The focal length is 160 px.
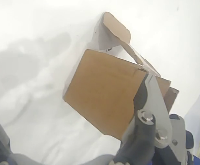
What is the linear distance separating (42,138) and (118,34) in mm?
192

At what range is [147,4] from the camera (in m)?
0.281

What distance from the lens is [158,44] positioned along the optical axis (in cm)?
35.8

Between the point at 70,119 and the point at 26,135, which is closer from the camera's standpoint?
the point at 26,135

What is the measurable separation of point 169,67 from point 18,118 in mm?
380

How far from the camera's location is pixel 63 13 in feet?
0.579

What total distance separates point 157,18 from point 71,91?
0.223 meters

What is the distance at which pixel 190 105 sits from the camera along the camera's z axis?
27.81 inches

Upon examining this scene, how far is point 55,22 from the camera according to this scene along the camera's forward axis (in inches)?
6.81

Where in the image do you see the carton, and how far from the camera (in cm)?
(102, 91), 19.9 cm

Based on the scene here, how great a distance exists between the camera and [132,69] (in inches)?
7.29

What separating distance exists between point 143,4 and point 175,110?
437 millimetres

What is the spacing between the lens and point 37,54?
0.173 metres

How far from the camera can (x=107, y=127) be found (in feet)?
0.632

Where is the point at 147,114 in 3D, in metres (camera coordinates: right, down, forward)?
(0.025, 0.017, 0.094)

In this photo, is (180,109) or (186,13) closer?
(186,13)

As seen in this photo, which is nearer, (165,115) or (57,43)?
(165,115)

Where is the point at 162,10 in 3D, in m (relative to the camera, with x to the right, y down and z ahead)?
(0.121, -0.139, 0.320)
